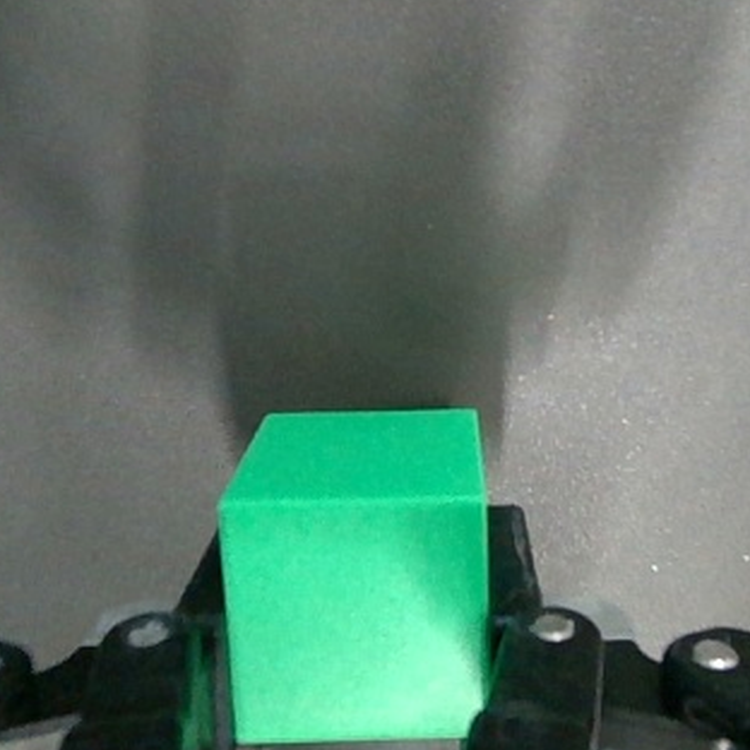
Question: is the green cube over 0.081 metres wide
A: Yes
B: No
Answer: B

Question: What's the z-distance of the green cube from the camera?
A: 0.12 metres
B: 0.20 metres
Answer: A

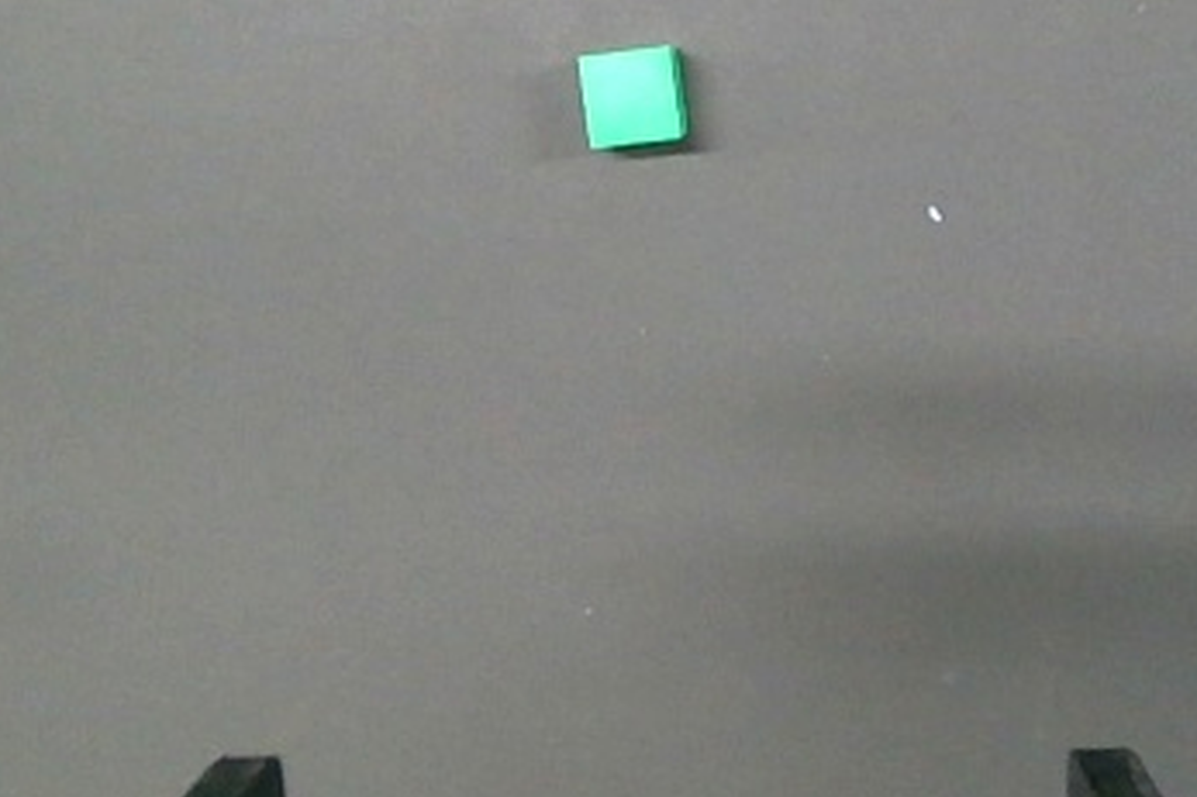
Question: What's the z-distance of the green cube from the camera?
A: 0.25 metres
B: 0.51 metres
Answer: B

